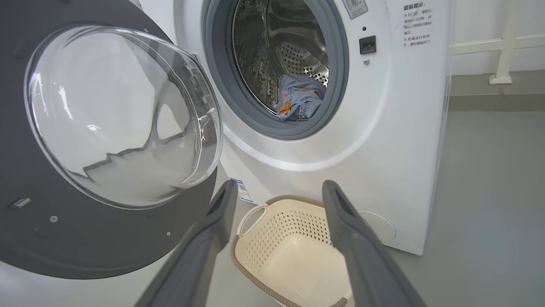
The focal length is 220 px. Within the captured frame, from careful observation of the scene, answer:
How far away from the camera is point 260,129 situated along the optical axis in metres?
0.515

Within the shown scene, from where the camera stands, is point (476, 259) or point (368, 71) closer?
point (368, 71)

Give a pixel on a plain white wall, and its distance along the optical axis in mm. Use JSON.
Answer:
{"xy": [482, 21], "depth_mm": 681}

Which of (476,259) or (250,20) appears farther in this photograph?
(250,20)

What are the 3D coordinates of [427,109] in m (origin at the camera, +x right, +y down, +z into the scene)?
(0.204, -0.058, 0.273)

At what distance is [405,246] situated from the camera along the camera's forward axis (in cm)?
43.3

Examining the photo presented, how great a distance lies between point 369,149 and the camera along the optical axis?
1.172ft

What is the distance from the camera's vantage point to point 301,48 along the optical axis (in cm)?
61.4

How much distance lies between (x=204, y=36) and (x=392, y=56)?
14.36 inches

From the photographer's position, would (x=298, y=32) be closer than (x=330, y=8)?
No

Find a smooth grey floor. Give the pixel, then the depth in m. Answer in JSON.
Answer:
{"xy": [495, 192], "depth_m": 0.500}

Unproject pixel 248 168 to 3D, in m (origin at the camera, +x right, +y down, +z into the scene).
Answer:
(-0.067, 0.044, 0.610)

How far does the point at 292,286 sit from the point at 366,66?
47.9 centimetres

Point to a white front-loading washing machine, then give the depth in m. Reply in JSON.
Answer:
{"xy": [386, 148], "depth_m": 0.338}

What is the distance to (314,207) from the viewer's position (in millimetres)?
506

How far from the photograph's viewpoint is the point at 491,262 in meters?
0.387

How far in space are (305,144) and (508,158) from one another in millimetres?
602

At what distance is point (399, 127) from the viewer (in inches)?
12.10

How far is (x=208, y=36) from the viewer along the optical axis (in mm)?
435

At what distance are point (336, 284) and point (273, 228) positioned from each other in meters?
0.188
